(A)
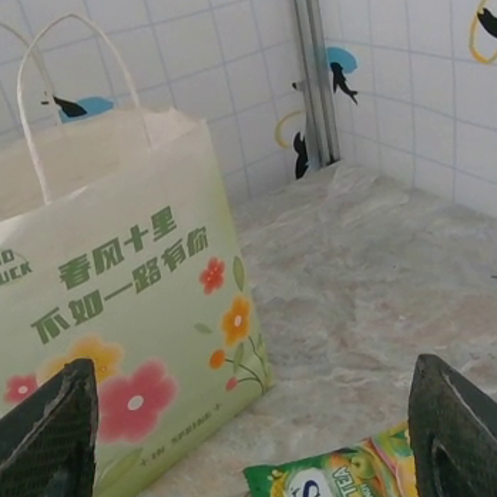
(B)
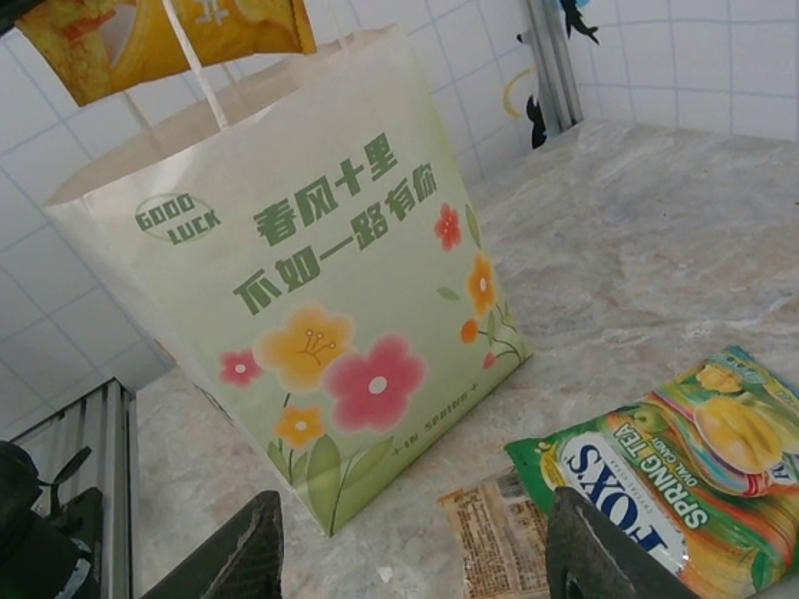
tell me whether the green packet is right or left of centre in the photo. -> right
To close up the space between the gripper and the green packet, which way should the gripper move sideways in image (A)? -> right
